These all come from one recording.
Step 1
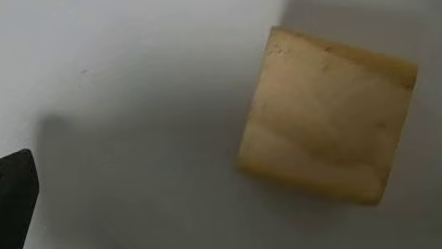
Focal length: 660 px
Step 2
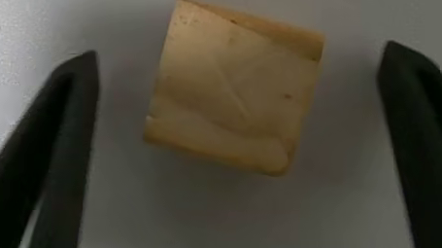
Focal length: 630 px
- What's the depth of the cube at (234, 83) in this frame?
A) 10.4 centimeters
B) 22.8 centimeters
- A) 10.4 centimeters
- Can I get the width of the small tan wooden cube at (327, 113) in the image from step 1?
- 2.5 centimeters.
